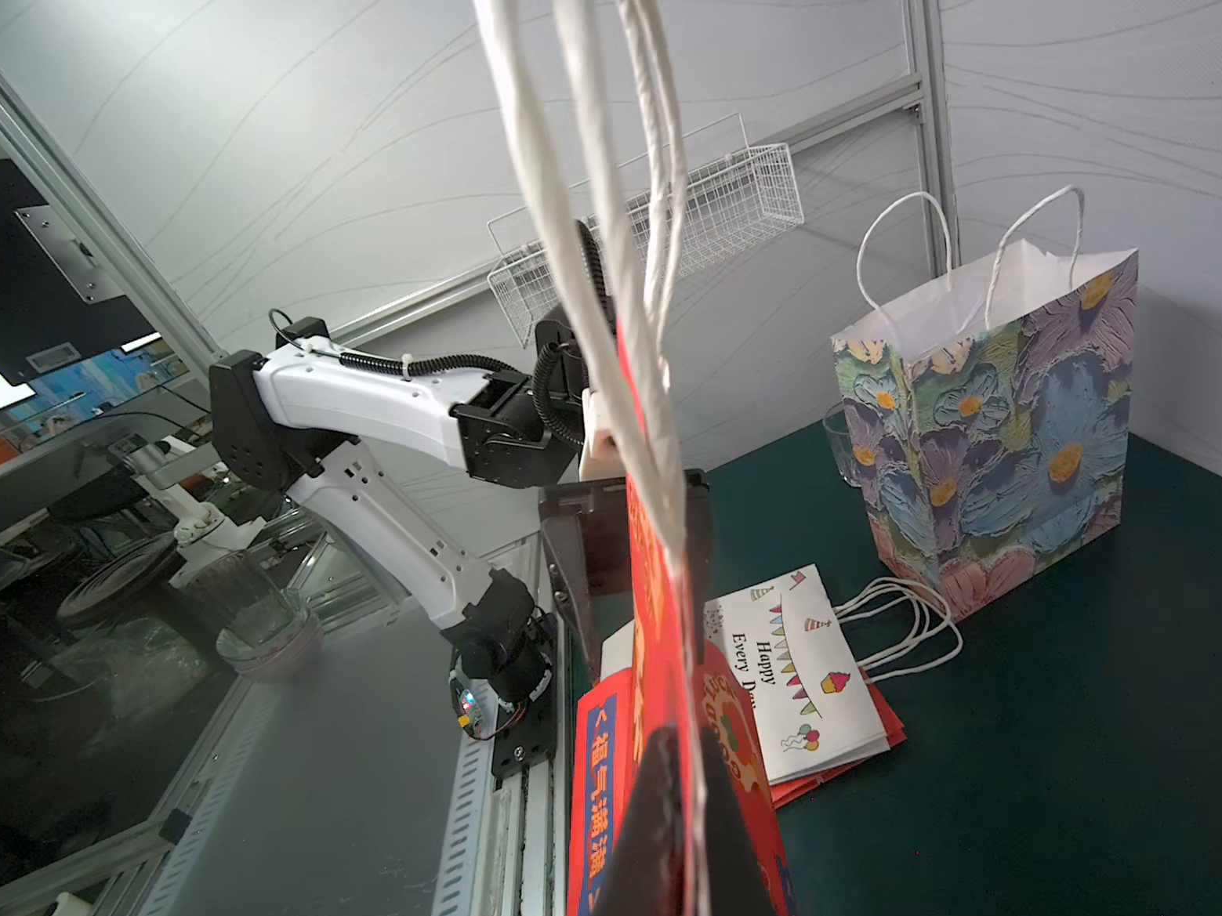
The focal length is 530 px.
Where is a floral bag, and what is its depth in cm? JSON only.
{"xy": [983, 370], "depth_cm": 41.0}
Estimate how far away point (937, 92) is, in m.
0.726
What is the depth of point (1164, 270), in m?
0.549
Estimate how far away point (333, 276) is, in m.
0.692
